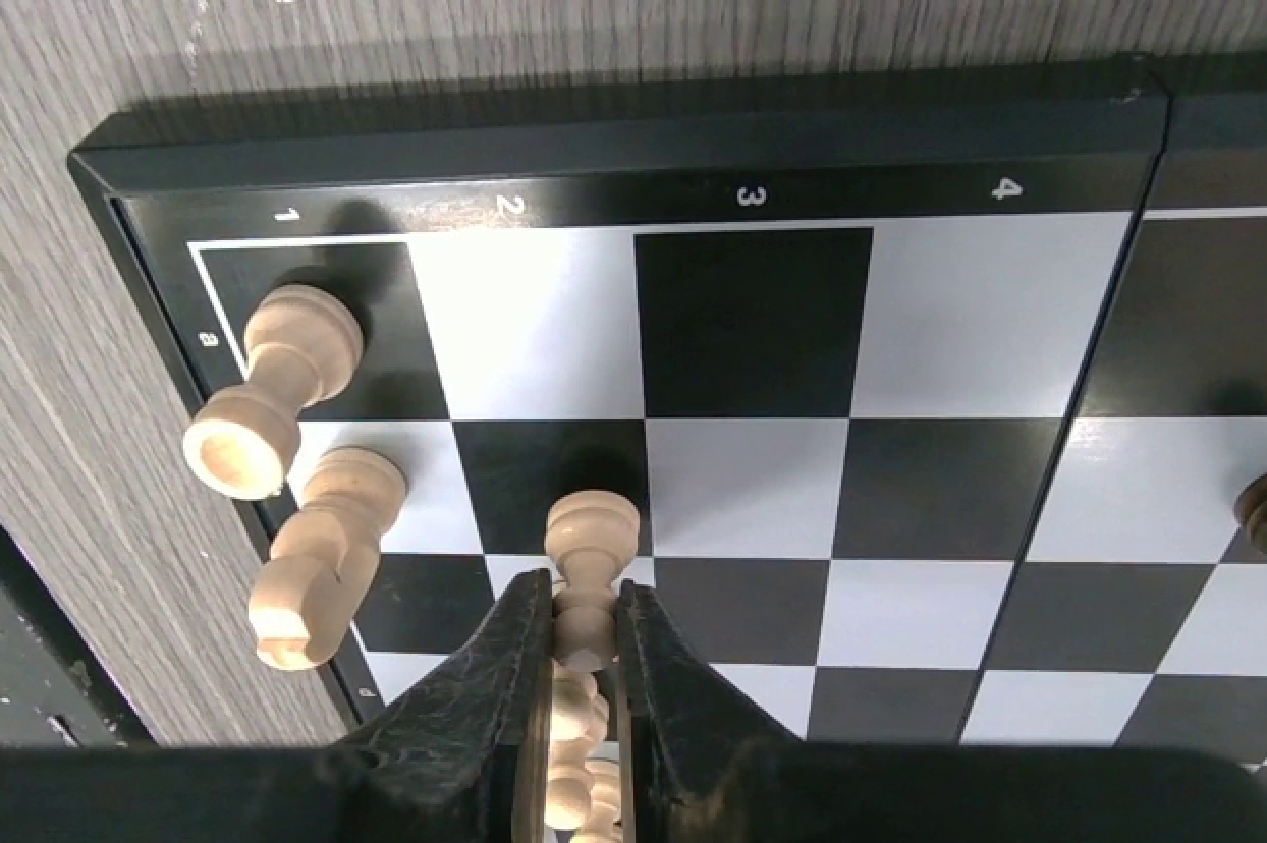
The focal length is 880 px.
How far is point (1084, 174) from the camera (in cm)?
10.7
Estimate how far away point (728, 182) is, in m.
0.112
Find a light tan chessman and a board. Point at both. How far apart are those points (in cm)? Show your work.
Light tan chessman: at (324, 558), depth ≈ 13.3 cm
Board: at (929, 324), depth ≈ 12.3 cm
Difference in the image plane ≈ 9.4 cm
Depth difference = 13.3 - 12.3 = 1.0 cm
Distance = sqrt(difference in the image plane^2 + depth difference^2) = sqrt(9.4^2 + 1.0^2) = 9.5 cm
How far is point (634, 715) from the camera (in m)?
0.086
